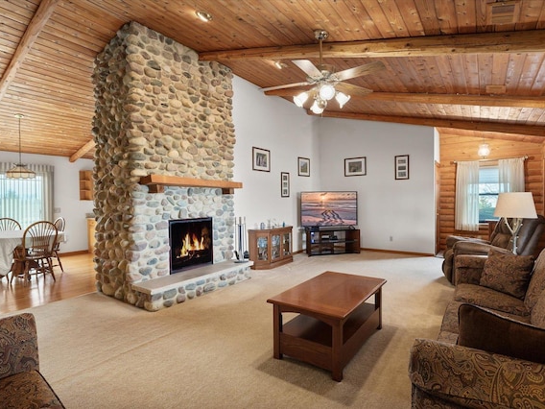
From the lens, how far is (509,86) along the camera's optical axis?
407cm

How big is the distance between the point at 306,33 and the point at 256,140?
2.84 m

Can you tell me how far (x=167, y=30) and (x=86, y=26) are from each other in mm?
905

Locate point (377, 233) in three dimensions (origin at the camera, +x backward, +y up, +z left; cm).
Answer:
(-760, -68, -244)

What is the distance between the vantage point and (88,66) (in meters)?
4.59

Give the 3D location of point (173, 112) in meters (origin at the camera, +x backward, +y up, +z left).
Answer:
(-4.34, 1.22, 1.33)

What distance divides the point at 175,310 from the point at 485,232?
7.17 metres

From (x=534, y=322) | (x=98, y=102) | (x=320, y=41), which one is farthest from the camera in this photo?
(x=98, y=102)

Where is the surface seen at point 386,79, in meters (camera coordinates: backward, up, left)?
(-4.64, 1.78, -1.61)

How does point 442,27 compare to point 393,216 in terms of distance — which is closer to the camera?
point 442,27

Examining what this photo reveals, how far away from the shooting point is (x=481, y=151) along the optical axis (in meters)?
6.64

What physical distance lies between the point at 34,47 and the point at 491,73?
5.46 meters

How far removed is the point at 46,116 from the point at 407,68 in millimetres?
5835

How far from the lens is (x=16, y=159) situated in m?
6.76

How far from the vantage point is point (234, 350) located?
275cm

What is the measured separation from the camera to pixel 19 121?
5582mm

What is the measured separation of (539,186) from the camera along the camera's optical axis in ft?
23.1

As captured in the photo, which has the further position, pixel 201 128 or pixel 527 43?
pixel 201 128

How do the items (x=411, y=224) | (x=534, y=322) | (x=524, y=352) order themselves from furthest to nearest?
(x=411, y=224)
(x=534, y=322)
(x=524, y=352)

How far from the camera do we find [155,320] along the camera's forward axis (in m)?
3.46

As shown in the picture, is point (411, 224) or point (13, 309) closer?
point (13, 309)

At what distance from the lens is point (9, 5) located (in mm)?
3262

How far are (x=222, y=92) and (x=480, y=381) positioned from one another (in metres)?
4.88
